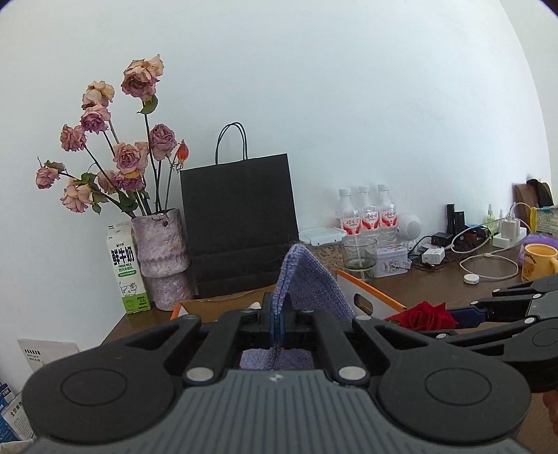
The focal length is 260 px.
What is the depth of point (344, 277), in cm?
49.5
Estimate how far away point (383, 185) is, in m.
0.689
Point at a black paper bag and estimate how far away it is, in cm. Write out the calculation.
Pixel: (239, 207)
Edge pixels: (184, 215), (293, 199)
Size in the image = √((293 − 184)² + (215 − 199)²) = 110 px
Actual size ≈ 24.8 cm
Depth = focal length × actual size / size in the image = 260 × 24.8 / 110 = 58.6 cm
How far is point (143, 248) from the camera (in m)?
0.553
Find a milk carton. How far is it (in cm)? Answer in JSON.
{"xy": [119, 238], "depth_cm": 56.4}
